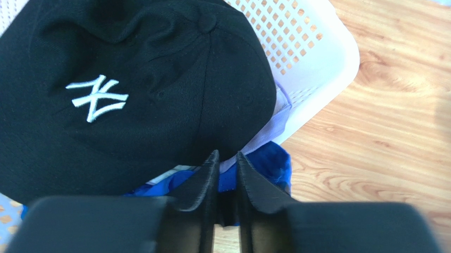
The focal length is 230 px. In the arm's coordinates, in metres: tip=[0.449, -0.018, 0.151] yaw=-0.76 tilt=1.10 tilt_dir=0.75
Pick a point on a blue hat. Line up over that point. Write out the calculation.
Blue hat: at (264, 166)
Spot straight below the gripper: (213, 168)
Error right in the image: about 0.027 m
Error up in the image: about -0.005 m
Image right, in the arm's axes = (cos(yaw), sin(yaw)) = (cos(-0.76), sin(-0.76)) = (0.725, -0.689)
Image up, in the arm's axes = (-sin(yaw), cos(yaw)) = (0.689, 0.725)
Move = error right * image right + error up * image up = 0.027 * (0.725, -0.689) + (-0.005) * (0.689, 0.725) = (0.016, -0.022) m
New position = tip + move = (0.449, -0.018) + (0.016, -0.022) = (0.465, -0.040) m
Distance to move = sqrt(0.016^2 + (-0.022)^2) = 0.027 m
Lined up already (within 0.02 m)? 0.027 >= 0.02, so no
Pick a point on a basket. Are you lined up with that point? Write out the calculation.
Basket: at (328, 47)
Spot straight below the gripper: (213, 168)
Error right in the image: about 0.105 m
Error up in the image: about 0.116 m
Image right, in the arm's axes = (cos(yaw), sin(yaw)) = (cos(-0.76), sin(-0.76)) = (0.725, -0.689)
Image up, in the arm's axes = (-sin(yaw), cos(yaw)) = (0.689, 0.725)
Move = error right * image right + error up * image up = 0.105 * (0.725, -0.689) + 0.116 * (0.689, 0.725) = (0.156, 0.012) m
New position = tip + move = (0.449, -0.018) + (0.156, 0.012) = (0.605, -0.006) m
Distance to move = sqrt(0.156^2 + 0.012^2) = 0.156 m
Lined up (within 0.02 m)? 0.156 >= 0.02, so no
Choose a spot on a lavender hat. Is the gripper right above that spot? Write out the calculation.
Lavender hat: at (275, 124)
Spot straight below the gripper: (213, 168)
Error right in the image: about 0.038 m
Error up in the image: about 0.028 m
Image right, in the arm's axes = (cos(yaw), sin(yaw)) = (cos(-0.76), sin(-0.76)) = (0.725, -0.689)
Image up, in the arm's axes = (-sin(yaw), cos(yaw)) = (0.689, 0.725)
Move = error right * image right + error up * image up = 0.038 * (0.725, -0.689) + 0.028 * (0.689, 0.725) = (0.047, -0.006) m
New position = tip + move = (0.449, -0.018) + (0.047, -0.006) = (0.496, -0.024) m
Distance to move = sqrt(0.047^2 + (-0.006)^2) = 0.047 m
Lined up (within 0.02 m)? 0.047 >= 0.02, so no
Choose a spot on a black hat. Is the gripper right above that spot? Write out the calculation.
Black hat: at (122, 89)
Spot straight below the gripper: (213, 168)
Error right in the image: about -0.076 m
Error up in the image: about 0.049 m
Image right, in the arm's axes = (cos(yaw), sin(yaw)) = (cos(-0.76), sin(-0.76)) = (0.725, -0.689)
Image up, in the arm's axes = (-sin(yaw), cos(yaw)) = (0.689, 0.725)
Move = error right * image right + error up * image up = -0.076 * (0.725, -0.689) + 0.049 * (0.689, 0.725) = (-0.021, 0.088) m
New position = tip + move = (0.449, -0.018) + (-0.021, 0.088) = (0.428, 0.070) m
Distance to move = sqrt((-0.021)^2 + 0.088^2) = 0.090 m
Lined up (within 0.02 m)? 0.090 >= 0.02, so no
